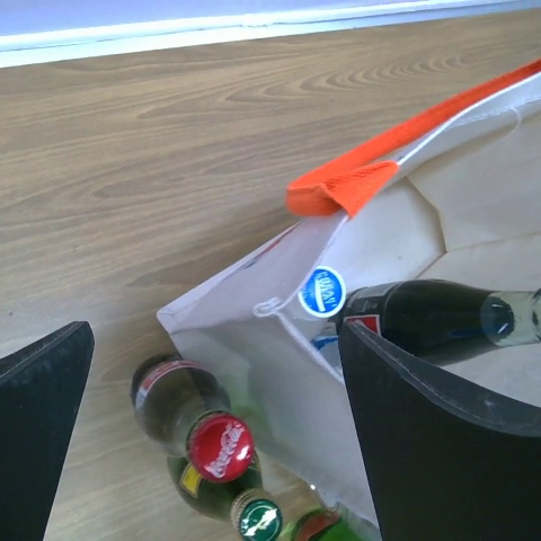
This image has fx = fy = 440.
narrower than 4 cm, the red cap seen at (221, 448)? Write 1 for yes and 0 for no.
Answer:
1
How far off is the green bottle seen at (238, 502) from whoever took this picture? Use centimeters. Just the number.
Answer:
25
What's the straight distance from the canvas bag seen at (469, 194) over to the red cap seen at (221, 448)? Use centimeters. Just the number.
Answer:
38
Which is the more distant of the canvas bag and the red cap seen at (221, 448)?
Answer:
canvas bag
